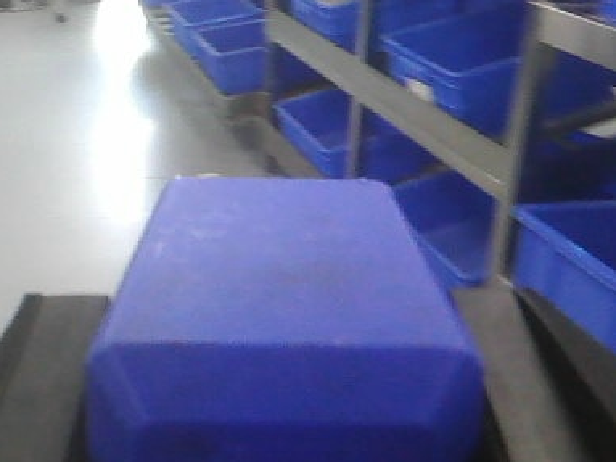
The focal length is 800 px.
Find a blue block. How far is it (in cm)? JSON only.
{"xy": [283, 359], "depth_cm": 8.2}
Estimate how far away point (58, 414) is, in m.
0.090
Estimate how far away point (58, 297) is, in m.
0.109
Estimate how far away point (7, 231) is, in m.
2.436
